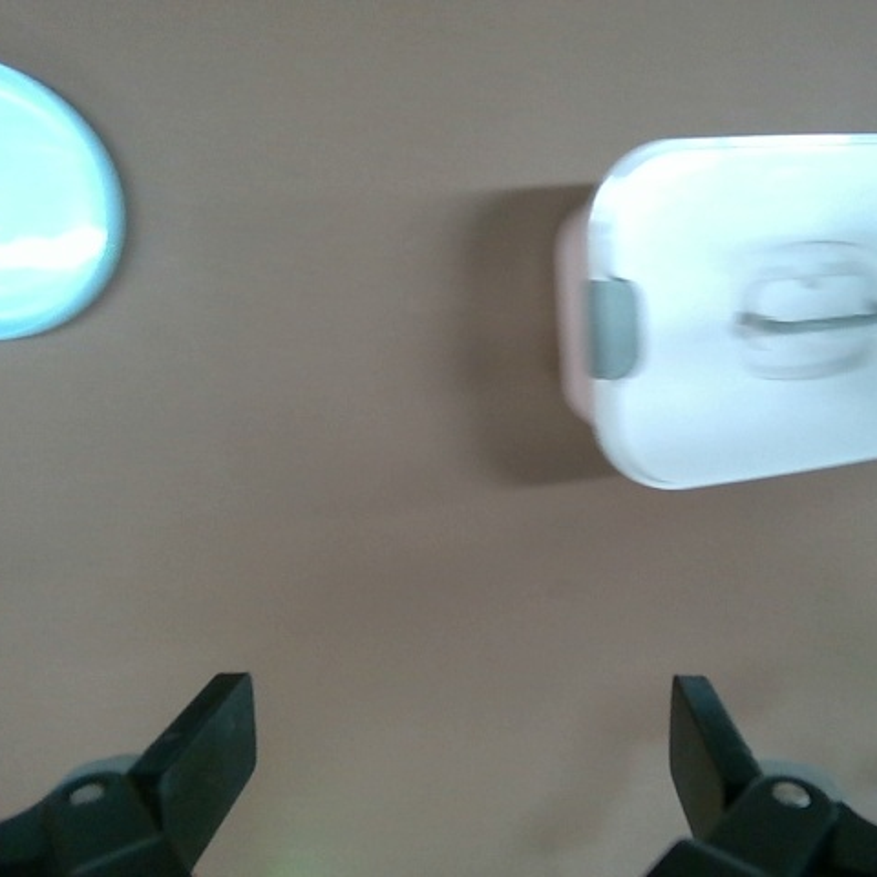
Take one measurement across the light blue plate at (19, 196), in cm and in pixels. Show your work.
Actual span ≈ 17.3 cm
Opposite edges: (20, 73), (20, 335)
Span in pixels = 335 - 73 = 262 px
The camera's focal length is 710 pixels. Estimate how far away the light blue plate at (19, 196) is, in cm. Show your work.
Distance = focal length * actual span / span in pixels = 710 * 17.3 / 262 = 46.9 cm
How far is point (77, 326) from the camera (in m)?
0.520
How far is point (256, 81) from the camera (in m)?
0.519
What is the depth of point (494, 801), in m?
0.702
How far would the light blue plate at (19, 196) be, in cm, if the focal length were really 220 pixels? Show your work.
Distance = focal length * actual span / span in pixels = 220 * 17.3 / 262 = 14.5 cm
